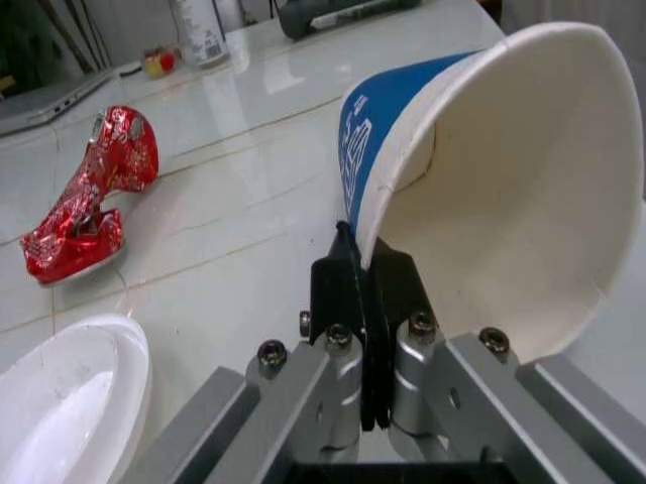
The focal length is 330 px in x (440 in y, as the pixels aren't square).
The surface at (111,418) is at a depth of 13 centimetres.
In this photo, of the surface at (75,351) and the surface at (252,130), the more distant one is the surface at (252,130).
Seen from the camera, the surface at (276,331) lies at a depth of 15 centimetres.
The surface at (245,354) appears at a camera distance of 15 centimetres.
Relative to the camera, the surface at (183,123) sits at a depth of 37 centimetres.
